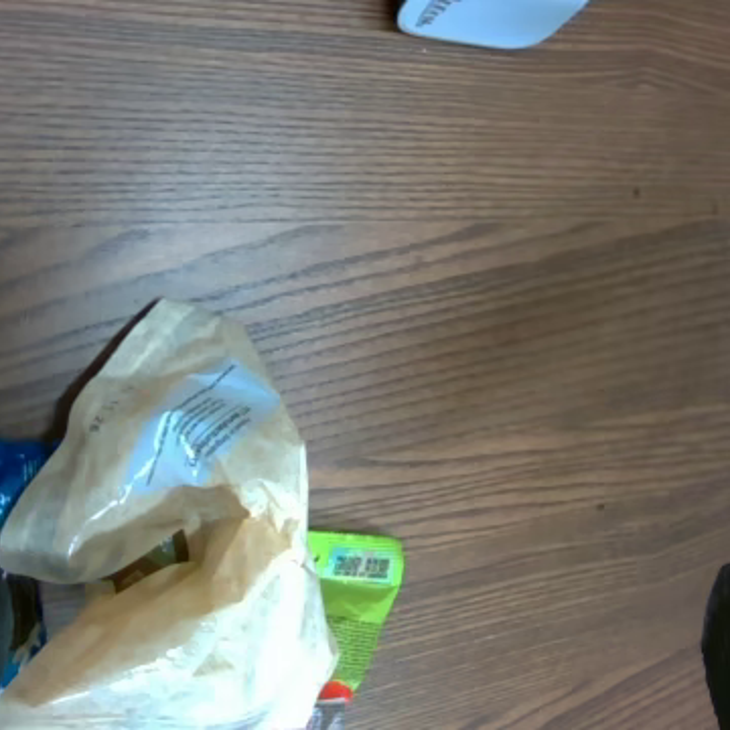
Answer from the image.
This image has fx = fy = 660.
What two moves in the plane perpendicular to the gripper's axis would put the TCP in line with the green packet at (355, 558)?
You'd move 0.005 metres to the right and 0.161 metres down.
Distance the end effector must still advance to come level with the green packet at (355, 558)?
0.185 metres from the fingertips.
